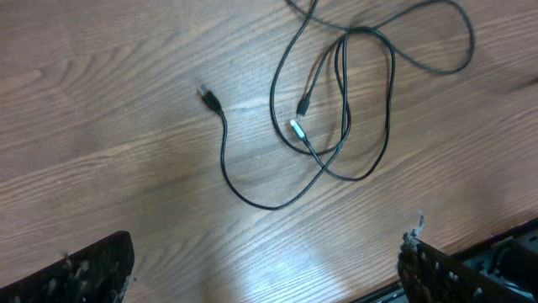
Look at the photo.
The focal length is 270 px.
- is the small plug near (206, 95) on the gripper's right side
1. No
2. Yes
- 1.
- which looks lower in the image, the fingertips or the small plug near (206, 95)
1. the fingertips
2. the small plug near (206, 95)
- 1.
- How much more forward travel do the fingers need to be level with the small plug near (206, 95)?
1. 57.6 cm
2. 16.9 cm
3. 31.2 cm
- 3.
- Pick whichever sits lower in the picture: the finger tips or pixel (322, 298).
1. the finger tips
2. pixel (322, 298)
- 2.
